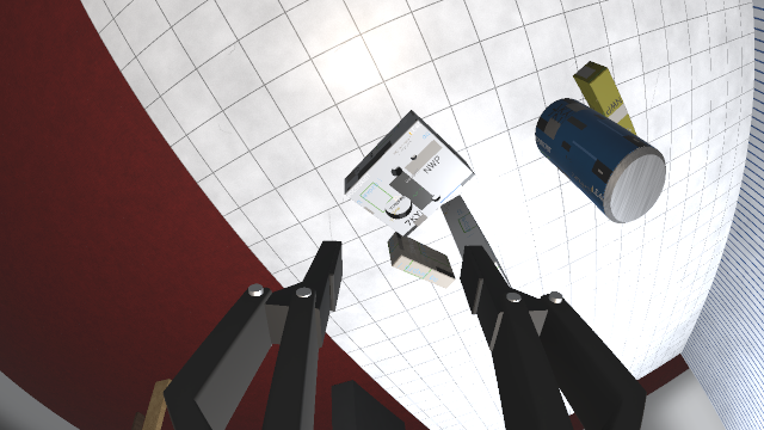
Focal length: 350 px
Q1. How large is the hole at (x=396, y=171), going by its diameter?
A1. 0.009 metres

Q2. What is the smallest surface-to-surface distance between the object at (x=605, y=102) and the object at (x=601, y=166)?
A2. 0.006 metres

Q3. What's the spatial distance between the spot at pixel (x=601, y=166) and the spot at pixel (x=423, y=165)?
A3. 0.143 metres

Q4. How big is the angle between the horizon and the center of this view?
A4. 56°

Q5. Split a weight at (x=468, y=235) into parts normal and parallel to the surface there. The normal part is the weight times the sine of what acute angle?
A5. 0°

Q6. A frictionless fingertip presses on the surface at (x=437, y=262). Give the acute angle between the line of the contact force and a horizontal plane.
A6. 0°

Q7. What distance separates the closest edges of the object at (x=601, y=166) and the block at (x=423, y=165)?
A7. 0.073 metres

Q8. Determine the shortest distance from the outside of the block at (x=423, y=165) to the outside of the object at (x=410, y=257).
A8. 0.013 metres

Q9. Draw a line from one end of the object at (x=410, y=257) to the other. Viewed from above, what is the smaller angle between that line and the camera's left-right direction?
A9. 33°

